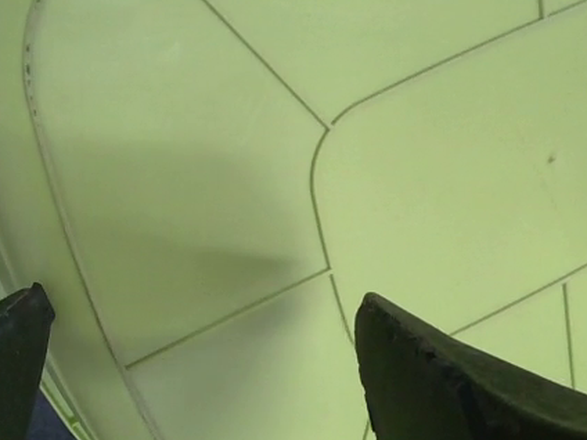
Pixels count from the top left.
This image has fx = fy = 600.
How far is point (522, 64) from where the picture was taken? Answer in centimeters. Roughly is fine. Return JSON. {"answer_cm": 18}
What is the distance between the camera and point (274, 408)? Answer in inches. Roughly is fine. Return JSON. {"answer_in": 7}
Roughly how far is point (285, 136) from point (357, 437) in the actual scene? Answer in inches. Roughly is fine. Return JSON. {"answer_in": 4}
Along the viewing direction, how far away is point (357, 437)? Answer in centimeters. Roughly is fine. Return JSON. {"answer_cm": 20}
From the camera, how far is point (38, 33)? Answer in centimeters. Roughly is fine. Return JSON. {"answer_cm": 12}
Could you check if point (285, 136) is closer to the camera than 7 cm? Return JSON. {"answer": false}
